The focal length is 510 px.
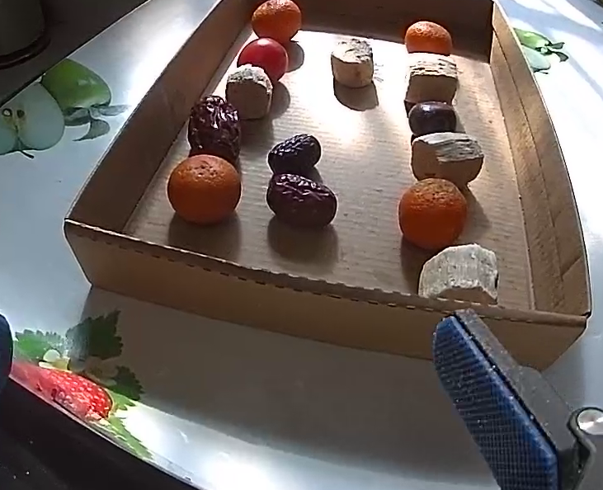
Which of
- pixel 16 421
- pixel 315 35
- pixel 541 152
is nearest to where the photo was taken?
pixel 16 421

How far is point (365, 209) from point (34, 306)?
0.156 meters

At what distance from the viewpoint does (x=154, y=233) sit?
22.5 centimetres

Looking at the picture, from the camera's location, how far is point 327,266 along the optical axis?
0.720ft

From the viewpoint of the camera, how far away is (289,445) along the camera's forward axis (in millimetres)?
168

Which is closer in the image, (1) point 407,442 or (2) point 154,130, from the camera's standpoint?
(1) point 407,442

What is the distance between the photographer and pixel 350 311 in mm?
173

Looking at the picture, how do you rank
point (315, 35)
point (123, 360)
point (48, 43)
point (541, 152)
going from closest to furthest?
point (123, 360), point (541, 152), point (315, 35), point (48, 43)

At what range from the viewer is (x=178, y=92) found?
0.268 m

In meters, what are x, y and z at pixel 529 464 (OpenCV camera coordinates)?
(0.039, 0.038, 0.074)

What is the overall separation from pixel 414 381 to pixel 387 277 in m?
0.049

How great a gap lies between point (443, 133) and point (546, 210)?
65mm

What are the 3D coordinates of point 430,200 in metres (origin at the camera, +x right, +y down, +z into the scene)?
(0.055, -0.018, 0.212)

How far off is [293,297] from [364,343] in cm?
3.9

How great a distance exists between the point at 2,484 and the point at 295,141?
19.7cm

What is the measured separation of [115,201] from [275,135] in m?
0.099

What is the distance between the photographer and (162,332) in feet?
0.635

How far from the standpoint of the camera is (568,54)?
37.5 cm

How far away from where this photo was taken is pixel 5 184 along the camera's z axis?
230 mm

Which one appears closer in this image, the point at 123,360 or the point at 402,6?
the point at 123,360

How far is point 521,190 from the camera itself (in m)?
0.257

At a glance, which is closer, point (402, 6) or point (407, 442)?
point (407, 442)

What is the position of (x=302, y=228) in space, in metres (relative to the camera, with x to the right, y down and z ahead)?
(0.000, -0.008, 0.232)
